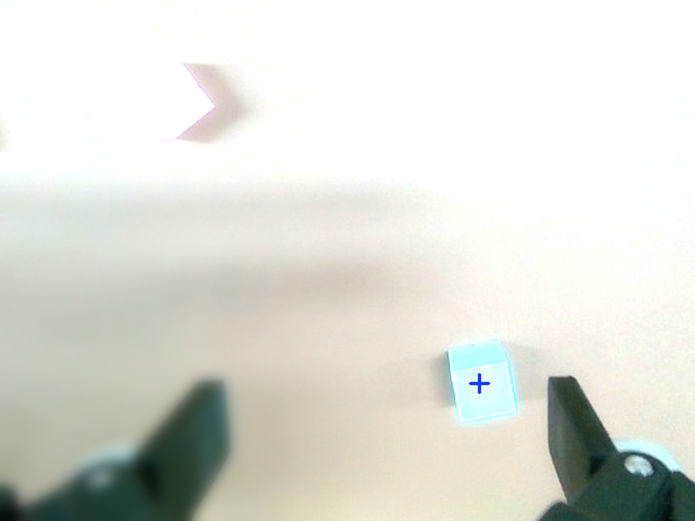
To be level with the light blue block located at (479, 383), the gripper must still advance 16 in.
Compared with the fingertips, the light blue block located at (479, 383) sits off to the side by 3 in right.
